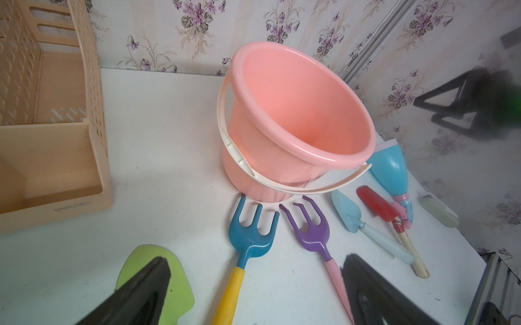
To tow the shovel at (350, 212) closer to the centre of the photo, which side of it should the rope be tied to, left or right? Return JSON. Answer: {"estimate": "left"}
Which word, left or right, makes 'the shovel is not to the ___ of the gripper' true from the camera's view? Return JSON. Answer: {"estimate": "left"}
